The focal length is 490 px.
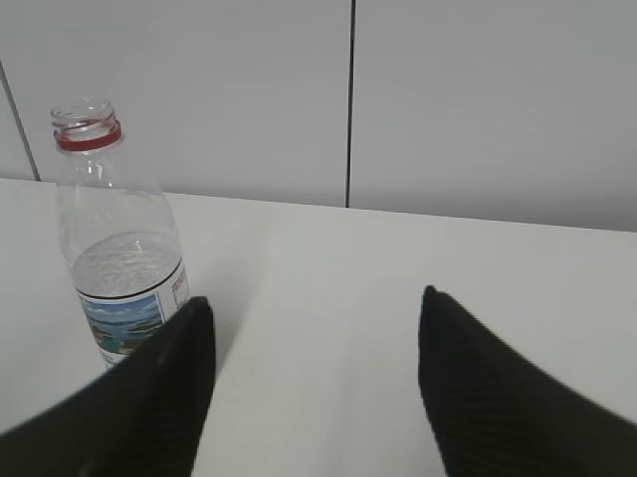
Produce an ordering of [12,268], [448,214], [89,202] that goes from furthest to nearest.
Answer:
[448,214] > [12,268] > [89,202]

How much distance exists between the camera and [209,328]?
0.12 m

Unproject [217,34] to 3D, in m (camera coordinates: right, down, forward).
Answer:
(-0.104, -0.188, 0.494)

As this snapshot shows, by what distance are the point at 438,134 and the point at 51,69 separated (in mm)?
429

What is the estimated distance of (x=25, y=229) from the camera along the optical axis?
0.54 metres

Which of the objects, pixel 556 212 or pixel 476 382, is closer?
pixel 476 382

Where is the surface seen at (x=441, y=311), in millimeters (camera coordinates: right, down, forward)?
(27, 20, 110)

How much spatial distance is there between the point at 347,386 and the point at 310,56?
1.044 feet

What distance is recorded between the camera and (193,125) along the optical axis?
1.832ft

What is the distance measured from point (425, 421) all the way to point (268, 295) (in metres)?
0.18

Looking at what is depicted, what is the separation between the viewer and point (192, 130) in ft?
1.84

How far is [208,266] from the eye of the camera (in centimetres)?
48.8

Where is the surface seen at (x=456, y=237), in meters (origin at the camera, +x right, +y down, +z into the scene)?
(0.146, 0.018, 0.526)

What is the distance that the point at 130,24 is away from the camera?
1.644 feet

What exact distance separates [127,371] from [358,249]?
42.9 centimetres

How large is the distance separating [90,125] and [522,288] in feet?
1.27

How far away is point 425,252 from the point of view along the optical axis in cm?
50.3

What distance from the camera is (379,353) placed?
39.4cm

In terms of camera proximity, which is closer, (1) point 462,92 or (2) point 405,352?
(2) point 405,352

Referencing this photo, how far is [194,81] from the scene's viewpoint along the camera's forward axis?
0.53 metres

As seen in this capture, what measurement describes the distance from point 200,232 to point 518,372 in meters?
0.48

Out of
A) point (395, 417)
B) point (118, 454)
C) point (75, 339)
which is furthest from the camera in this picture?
point (75, 339)

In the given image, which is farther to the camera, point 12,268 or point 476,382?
point 12,268
